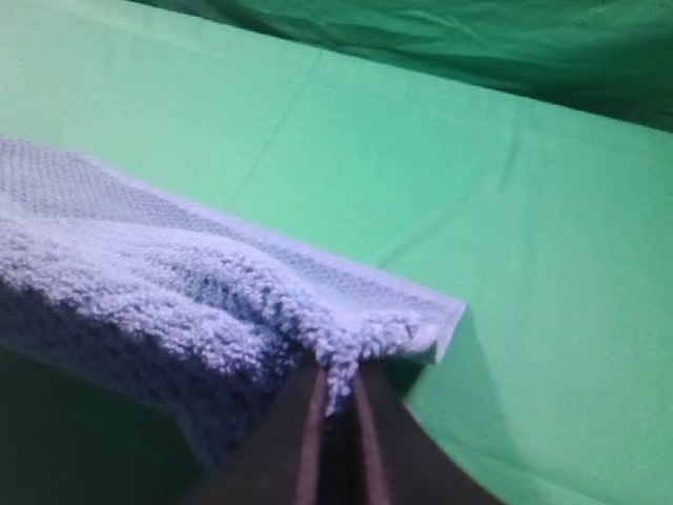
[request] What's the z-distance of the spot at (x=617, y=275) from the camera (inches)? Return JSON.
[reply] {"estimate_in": 20.6}
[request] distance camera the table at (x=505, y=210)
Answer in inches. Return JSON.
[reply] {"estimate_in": 22.2}
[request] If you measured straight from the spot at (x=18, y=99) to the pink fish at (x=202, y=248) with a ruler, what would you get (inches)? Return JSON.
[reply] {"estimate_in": null}
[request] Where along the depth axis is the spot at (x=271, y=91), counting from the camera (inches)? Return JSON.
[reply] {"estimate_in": 26.3}
